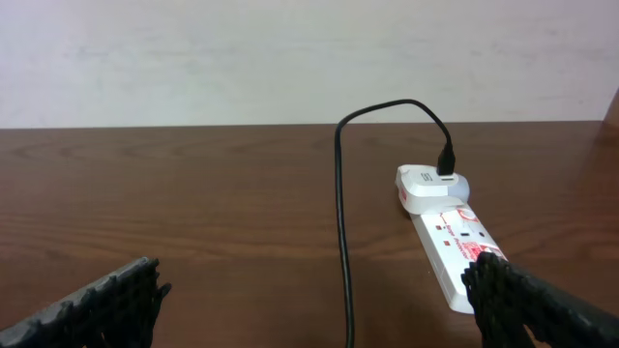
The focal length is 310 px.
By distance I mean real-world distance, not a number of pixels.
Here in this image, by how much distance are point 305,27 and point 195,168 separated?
0.298 m

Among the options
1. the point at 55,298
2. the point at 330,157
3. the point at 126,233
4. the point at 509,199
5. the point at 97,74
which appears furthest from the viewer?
the point at 97,74

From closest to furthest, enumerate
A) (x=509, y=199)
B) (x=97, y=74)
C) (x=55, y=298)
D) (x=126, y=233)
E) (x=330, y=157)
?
(x=55, y=298)
(x=126, y=233)
(x=509, y=199)
(x=330, y=157)
(x=97, y=74)

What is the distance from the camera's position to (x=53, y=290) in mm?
305

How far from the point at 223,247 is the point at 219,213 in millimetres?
65

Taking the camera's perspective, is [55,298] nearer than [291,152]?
Yes

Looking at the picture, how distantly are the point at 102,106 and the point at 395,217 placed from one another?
58.1 centimetres

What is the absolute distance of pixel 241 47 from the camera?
0.547 meters

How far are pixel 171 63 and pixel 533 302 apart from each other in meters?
0.616

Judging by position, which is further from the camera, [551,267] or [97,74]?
[97,74]

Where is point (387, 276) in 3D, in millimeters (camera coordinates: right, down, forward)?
(78, 101, 303)

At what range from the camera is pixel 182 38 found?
53.8 centimetres

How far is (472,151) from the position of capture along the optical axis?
20.09 inches

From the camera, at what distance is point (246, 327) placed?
0.265 meters

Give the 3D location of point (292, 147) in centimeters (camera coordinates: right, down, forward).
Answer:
(-2.5, -4.3, 54.9)

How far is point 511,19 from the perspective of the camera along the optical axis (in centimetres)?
52.3

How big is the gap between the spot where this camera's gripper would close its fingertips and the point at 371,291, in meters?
0.218

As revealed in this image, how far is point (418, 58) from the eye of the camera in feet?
1.827

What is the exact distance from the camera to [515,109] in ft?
1.985

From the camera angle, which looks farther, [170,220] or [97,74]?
[97,74]

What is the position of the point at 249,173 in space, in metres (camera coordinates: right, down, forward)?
(-0.087, 0.002, 0.477)

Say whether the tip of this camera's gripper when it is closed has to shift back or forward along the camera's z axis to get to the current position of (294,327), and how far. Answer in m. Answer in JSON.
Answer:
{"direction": "forward", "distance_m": 0.168}

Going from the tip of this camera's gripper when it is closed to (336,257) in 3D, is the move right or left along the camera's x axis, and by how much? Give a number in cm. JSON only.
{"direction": "right", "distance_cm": 3.1}

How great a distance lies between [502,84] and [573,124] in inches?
6.18

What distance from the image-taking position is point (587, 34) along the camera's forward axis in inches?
21.01

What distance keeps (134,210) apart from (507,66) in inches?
25.78

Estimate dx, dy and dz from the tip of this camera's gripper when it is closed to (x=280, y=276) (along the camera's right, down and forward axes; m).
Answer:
(-0.025, 0.068, 0.214)
